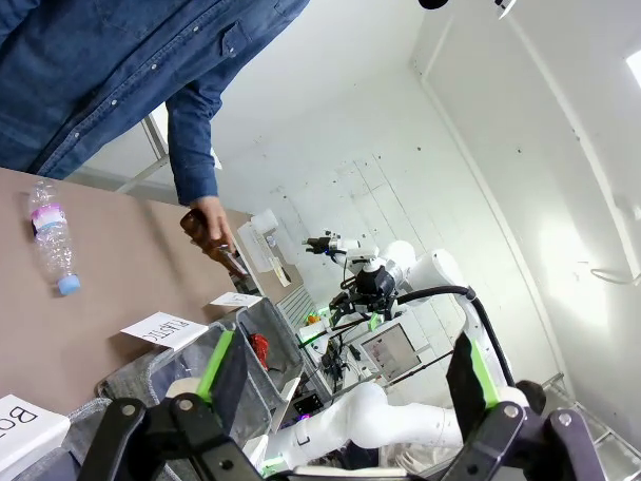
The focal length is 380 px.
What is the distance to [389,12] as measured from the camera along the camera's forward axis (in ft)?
8.02

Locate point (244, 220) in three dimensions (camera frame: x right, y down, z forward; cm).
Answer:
(-46.9, -12.1, 231.3)

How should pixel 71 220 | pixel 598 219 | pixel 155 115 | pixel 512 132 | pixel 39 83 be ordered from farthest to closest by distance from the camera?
pixel 512 132 > pixel 598 219 > pixel 155 115 > pixel 71 220 > pixel 39 83

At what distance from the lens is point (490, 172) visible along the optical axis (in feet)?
10.18

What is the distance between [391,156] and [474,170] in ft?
2.63

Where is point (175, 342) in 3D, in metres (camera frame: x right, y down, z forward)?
(-0.210, 0.146, 0.512)

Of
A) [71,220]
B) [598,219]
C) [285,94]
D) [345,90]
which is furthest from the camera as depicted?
[345,90]

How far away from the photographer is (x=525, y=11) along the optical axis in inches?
62.72

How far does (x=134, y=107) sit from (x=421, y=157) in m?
3.22

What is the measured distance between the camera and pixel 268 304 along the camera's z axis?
1021mm

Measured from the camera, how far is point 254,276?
196.5cm

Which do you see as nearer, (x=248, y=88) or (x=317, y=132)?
(x=248, y=88)

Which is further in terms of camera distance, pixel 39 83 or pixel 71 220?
pixel 71 220

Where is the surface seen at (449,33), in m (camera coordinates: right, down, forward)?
(0.979, -1.582, 2.505)

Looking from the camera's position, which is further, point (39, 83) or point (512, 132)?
point (512, 132)

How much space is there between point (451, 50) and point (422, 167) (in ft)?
3.85

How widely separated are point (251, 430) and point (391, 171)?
3141 mm

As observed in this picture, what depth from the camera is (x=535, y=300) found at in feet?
10.50

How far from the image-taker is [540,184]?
2404 millimetres

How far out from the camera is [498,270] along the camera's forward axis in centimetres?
331.4

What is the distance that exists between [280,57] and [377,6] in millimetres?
782

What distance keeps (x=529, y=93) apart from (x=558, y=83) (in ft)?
1.05

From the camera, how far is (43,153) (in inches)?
20.75
